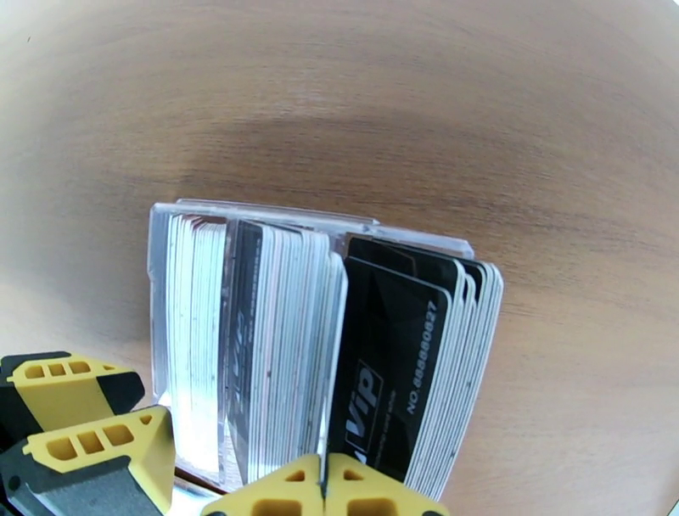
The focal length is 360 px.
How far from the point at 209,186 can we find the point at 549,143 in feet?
0.521

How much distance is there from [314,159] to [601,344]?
0.173 meters

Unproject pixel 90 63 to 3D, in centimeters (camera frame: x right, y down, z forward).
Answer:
(-15.0, -13.4, 14.4)

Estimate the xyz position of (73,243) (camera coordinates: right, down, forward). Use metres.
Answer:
(-0.151, -0.022, 0.164)

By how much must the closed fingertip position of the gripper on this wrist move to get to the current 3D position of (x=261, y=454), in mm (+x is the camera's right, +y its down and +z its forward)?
(-23, 2, 5)

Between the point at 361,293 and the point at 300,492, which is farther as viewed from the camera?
the point at 361,293

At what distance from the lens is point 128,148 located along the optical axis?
15.1 cm

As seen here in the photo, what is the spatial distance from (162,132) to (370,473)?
0.546 ft

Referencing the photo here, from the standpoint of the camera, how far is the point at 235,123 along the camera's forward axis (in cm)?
14.5

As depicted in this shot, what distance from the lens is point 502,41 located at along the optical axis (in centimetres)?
12.5

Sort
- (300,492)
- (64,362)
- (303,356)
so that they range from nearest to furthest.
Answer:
(300,492), (303,356), (64,362)

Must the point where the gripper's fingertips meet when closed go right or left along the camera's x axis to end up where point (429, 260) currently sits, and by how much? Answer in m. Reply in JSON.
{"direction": "right", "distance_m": 0.019}

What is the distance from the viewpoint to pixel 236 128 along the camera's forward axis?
0.145 meters

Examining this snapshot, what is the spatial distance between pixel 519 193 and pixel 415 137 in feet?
0.173

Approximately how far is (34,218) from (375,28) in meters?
0.230

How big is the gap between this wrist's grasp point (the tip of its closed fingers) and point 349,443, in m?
0.006

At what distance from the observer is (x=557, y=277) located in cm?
14.3

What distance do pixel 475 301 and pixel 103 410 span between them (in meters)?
0.147

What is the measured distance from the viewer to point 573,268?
0.141m

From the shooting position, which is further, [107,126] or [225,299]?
[107,126]

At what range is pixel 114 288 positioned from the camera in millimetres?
166

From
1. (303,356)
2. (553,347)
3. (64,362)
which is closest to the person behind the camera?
(303,356)

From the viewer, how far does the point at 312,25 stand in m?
0.133

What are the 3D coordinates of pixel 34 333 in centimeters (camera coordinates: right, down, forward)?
(-21.3, 3.8, 18.0)

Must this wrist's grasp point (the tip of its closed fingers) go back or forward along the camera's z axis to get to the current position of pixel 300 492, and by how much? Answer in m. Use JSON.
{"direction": "back", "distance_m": 0.021}

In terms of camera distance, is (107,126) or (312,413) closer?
(312,413)

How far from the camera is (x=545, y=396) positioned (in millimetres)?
154
